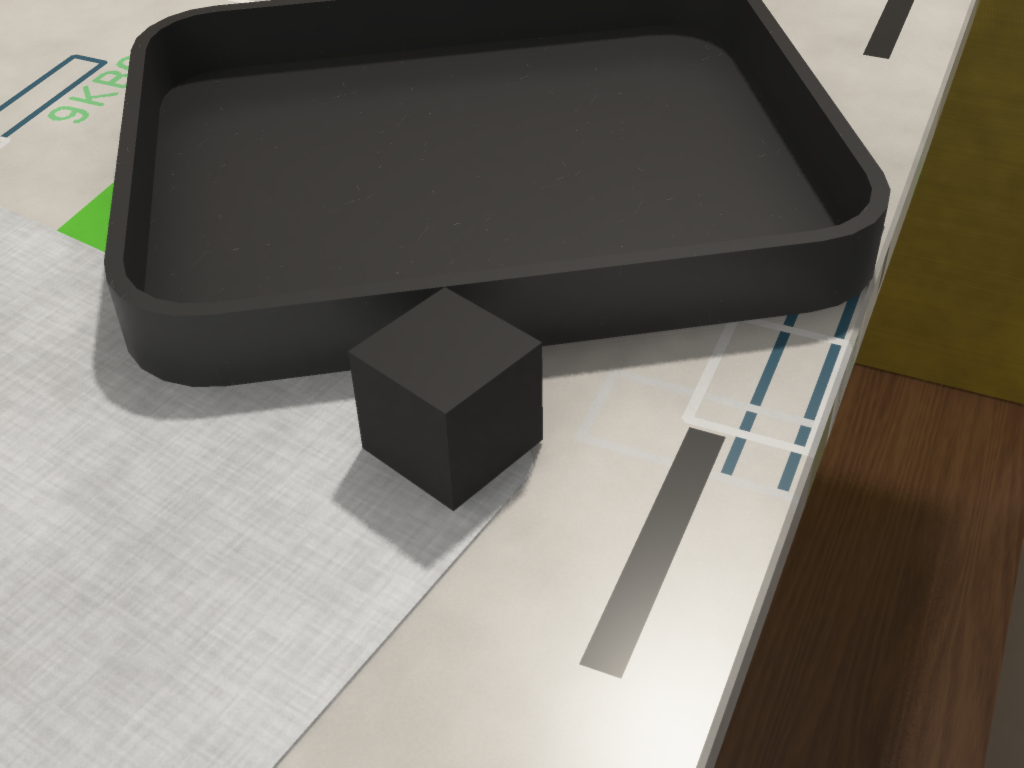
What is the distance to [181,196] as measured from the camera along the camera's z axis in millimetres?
528

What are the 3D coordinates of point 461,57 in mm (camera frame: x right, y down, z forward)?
(-25, -160, 612)

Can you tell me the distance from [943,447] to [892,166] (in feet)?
3.461

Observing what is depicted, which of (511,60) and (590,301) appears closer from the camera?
(590,301)

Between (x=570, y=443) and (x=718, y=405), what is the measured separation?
5.4cm

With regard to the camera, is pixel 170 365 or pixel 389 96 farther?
pixel 389 96

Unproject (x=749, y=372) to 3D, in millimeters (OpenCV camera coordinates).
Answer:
(84, -4, 444)

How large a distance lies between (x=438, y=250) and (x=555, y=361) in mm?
77

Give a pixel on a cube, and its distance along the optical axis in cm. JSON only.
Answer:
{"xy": [448, 396], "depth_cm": 37.4}

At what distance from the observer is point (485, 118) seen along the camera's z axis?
56.9cm

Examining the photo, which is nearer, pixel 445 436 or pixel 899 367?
pixel 445 436

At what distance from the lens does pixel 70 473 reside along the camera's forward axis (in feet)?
1.357

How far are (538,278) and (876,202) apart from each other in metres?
0.131

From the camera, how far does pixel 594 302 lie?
1.462ft

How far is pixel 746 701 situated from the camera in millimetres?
1261

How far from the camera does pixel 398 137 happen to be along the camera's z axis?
55.8 cm

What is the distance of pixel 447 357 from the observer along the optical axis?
15.23 inches

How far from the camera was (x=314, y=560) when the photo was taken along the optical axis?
384 millimetres
